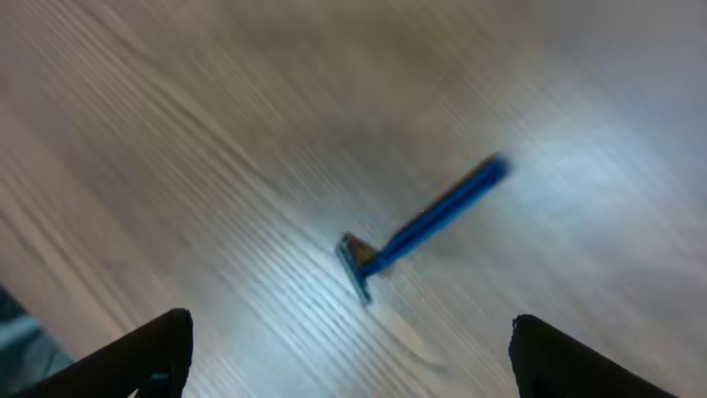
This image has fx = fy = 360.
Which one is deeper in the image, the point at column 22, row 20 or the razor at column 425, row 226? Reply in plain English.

Looks like the point at column 22, row 20.

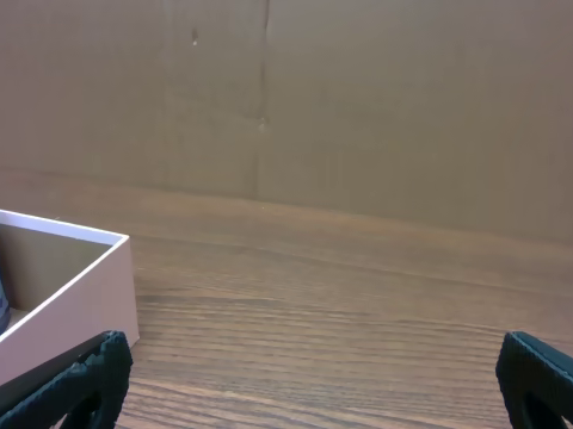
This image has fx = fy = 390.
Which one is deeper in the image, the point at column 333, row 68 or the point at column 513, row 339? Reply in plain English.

Looks like the point at column 333, row 68.

